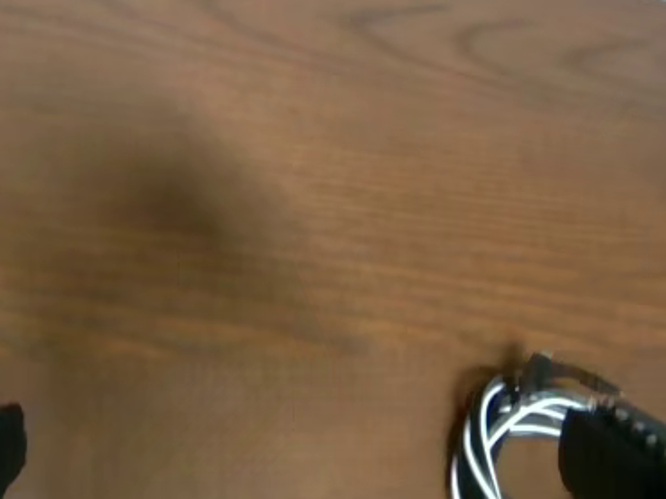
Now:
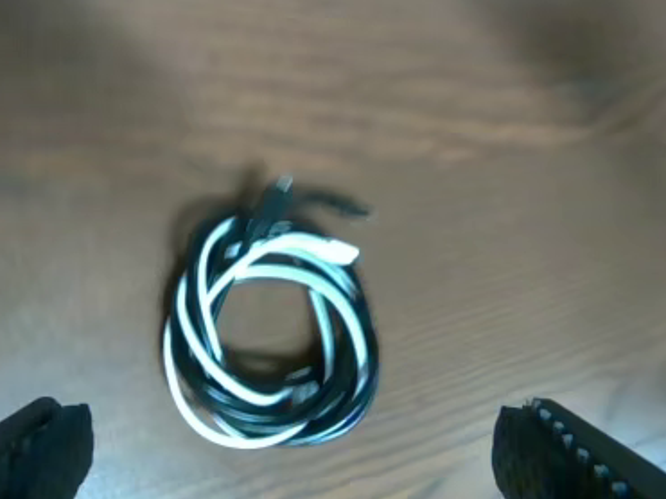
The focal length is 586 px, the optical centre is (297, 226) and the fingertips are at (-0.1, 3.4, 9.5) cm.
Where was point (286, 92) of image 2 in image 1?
[536, 284]
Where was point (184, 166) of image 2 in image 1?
[456, 339]
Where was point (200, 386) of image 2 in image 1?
out of view
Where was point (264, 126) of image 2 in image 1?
[520, 311]
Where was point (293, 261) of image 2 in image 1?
[553, 422]
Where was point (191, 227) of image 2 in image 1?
[468, 387]
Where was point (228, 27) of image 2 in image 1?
[484, 235]
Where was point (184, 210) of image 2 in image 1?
[461, 374]
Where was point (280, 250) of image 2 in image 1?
[543, 411]
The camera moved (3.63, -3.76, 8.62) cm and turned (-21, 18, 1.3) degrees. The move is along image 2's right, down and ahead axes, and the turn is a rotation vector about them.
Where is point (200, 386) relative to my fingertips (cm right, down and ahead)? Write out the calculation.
Match in image 1: out of view, so can't triangulate
Depth ~ 24.2 cm
Right of the camera = (x - centre x) * depth / focal length = (200 - 297) * 24.2 / 586 = -4.0 cm
Down from the camera = (y - centre y) * depth / focal length = (386 - 226) * 24.2 / 586 = 6.6 cm
Offset = (right, down, depth) - fingertips = (-4.0, 6.6, 24.2) - (-0.1, 3.4, 9.5) = (-3.9, 3.2, 14.7) cm
Between the fingers? no
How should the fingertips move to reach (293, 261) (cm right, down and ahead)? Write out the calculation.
Match in image 1: (553, 422)
Lens distortion: small
Without the rotation = (553, 422) rotated by (21, -18, -1.3) degrees = (348, 189)
Disparity in y = 189 - 261 = -72 px
Pixels from centre = 189 - 226 = -37 px
Depth = (focal length * move down - pixels from centre * move ahead) / disparity = (586 * (-3.76) - (-37) * 8.62) / (-72) = (-2203.36 - (-318.94)) / (-72) = -1884.42 / (-72) = 26.2 cm
Right of the camera = (x - centre x) * depth / focal length = (293 - 297) * 26.2 / 586 = -0.2 cm
Down from the camera = (y - centre y) * depth / focal length = (261 - 226) * 26.2 / 586 = 1.6 cm
Offset = (right, down, depth) - fingertips = (-0.2, 1.6, 26.2) - (-0.1, 3.4, 9.5) = (-0.1, -1.8, 16.7) cm
Between the fingers? no
